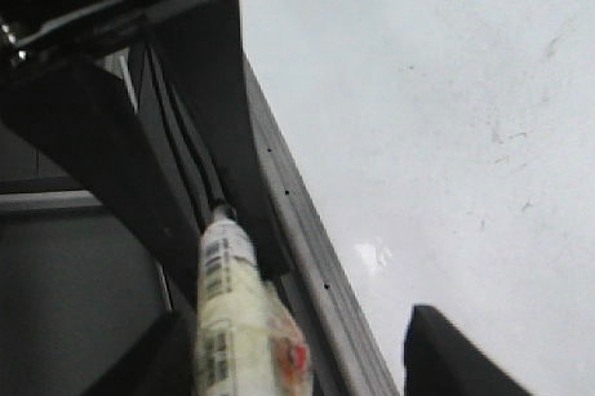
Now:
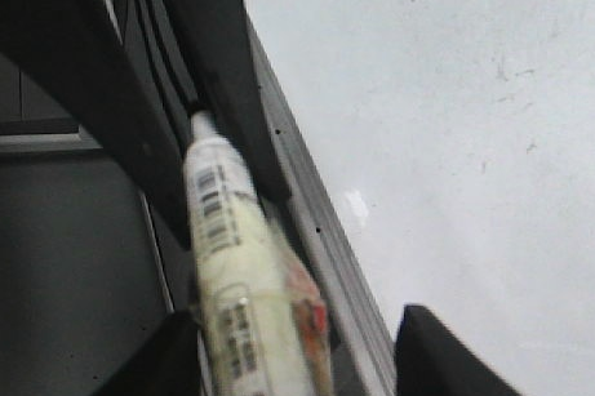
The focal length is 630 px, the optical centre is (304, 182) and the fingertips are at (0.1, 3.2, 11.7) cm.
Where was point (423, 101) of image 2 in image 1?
[424, 162]
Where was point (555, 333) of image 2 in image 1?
[555, 385]
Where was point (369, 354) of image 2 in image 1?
out of view
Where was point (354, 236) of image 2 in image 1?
[361, 292]
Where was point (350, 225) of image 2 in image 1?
[357, 281]
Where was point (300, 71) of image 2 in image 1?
[306, 135]
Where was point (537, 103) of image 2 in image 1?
[531, 164]
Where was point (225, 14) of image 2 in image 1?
[232, 115]
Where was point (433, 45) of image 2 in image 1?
[431, 110]
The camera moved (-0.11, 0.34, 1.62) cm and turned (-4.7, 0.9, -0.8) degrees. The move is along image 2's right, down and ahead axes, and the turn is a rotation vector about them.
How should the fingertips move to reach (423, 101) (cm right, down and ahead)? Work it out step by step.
Match in image 1: (424, 162)
Lens distortion: small
With the camera's turn undone = (424, 162) rotated by (4.7, -0.9, 0.8) degrees = (415, 112)
Parallax in y = 112 − 101 = 11 px
Pixels from centre = 112 − 182 = -70 px
Depth = (focal length × move down − pixels from centre × move ahead) / parallax = (630 × 0.34 − (-70) × 1.62) / 11 = (214.2 − (-113.4)) / 11 = 327.6 / 11 = 29.8 cm
Right of the camera = (x − centre x) × depth / focal length = (423 − 304) × 29.8 / 630 = 5.6 cm
Down from the camera = (y − centre y) × depth / focal length = (101 − 182) × 29.8 / 630 = -3.8 cm
Offset = (right, down, depth) − fingertips = (5.6, -3.8, 29.8) − (0.1, 3.2, 11.7) = (5.5, -7.0, 18.1) cm
Between the fingers? no
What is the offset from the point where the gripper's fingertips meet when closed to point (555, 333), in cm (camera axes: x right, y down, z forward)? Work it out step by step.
Match in image 1: (555, 385)
Lens distortion: small
With the camera's turn undone = (555, 385) rotated by (4.7, -0.9, 0.8) degrees = (536, 332)
Parallax in x = 536 − 555 = -19 px
Pixels from centre = 536 − 304 = 232 px
Depth = (focal length × move right − pixels from centre × move ahead) / parallax = (630 × (-0.11) − 232 × 1.62) / (-19) = (-69.3 − 375.84) / (-19) = -445.14 / (-19) = 23.4 cm
Right of the camera ≈ 9.2 cm
Down from the camera ≈ 5.5 cm
Offset = (right, down, depth) − fingertips = (9.2, 5.5, 23.4) − (0.1, 3.2, 11.7) = (9.1, 2.3, 11.7) cm
Between the fingers? no
